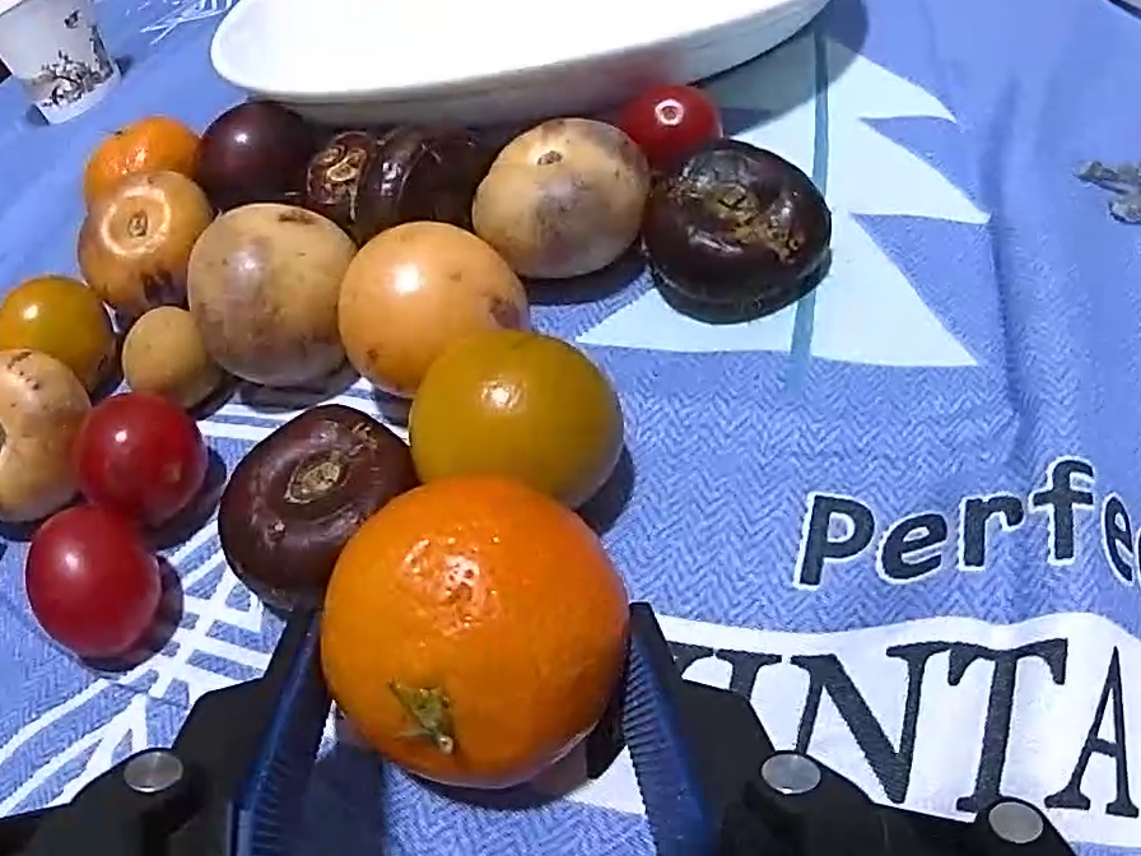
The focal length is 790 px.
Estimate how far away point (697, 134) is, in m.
0.186
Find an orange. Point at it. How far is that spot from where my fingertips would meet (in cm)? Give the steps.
Where the fingertips would meet: pixel (482, 642), depth ≈ 12.9 cm
Orange: pixel (474, 612), depth ≈ 9.9 cm
Forward = object depth - fingertip depth = 9.9 - 12.9 = -3.0 cm
Right of the fingertips ≈ -0.1 cm
Down from the fingertips ≈ -1.3 cm
Distance = sqrt(forward^2 + right^2 + down^2) = sqrt((-3.0)^2 + (-0.1)^2 + (-1.3)^2) = 3.3 cm
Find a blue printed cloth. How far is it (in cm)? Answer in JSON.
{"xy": [955, 508], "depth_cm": 12.4}
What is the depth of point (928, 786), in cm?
9.5
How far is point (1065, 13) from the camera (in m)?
0.223
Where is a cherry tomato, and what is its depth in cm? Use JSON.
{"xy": [92, 577], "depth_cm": 14.0}
